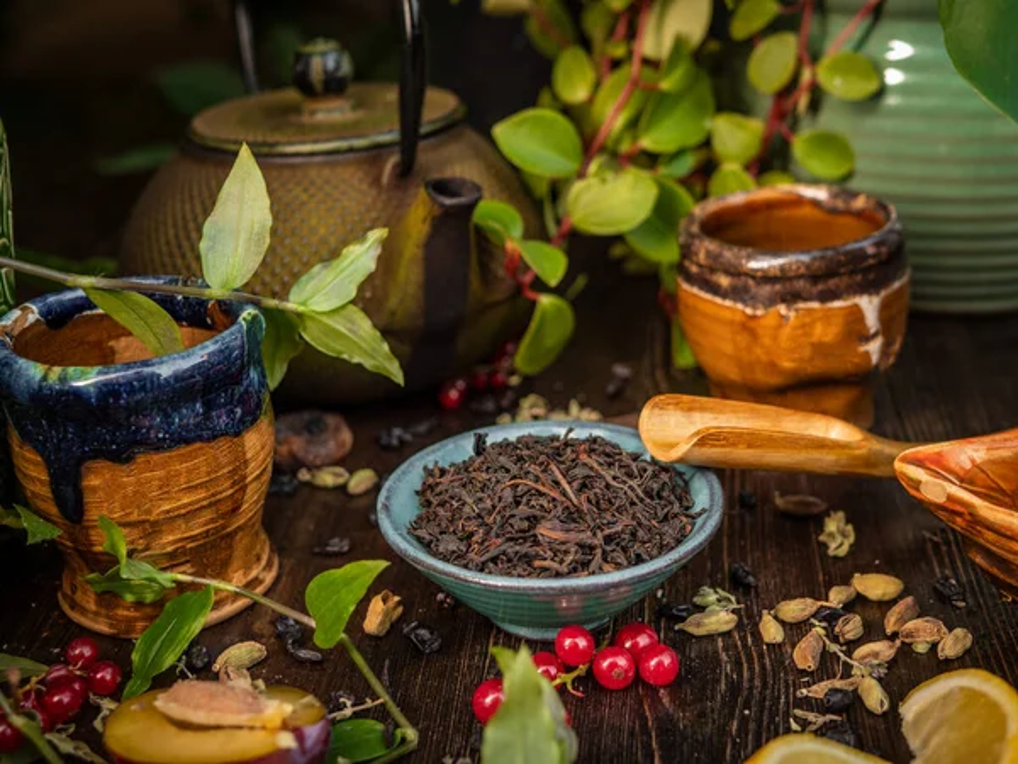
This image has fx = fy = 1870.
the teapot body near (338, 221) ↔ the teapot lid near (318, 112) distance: 4.7 cm
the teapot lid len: 9.2 cm
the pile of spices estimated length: 8.0 cm
